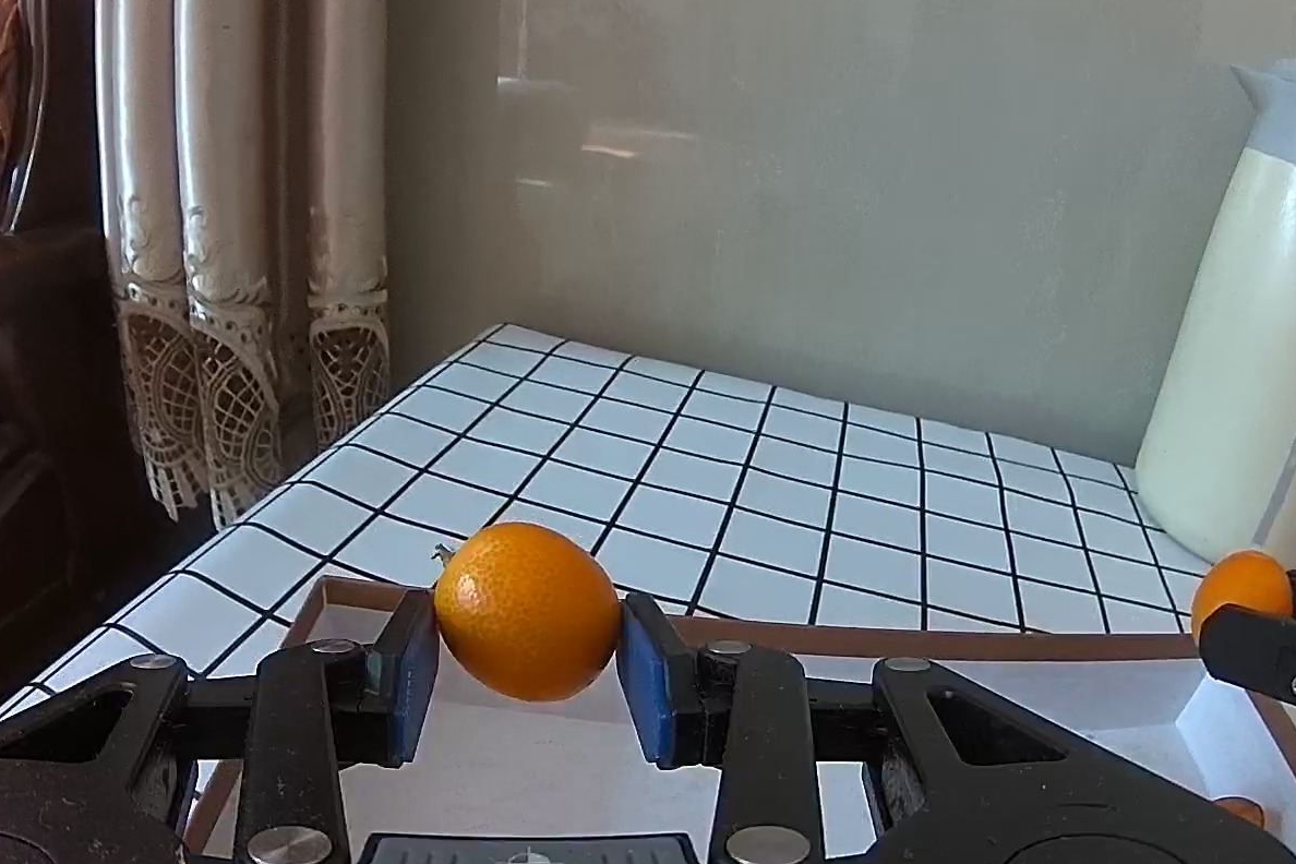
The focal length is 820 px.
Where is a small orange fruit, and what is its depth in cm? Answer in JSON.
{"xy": [527, 609], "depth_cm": 13.4}
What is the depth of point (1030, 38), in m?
0.381
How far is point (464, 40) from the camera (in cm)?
52.4
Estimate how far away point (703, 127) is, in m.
0.487
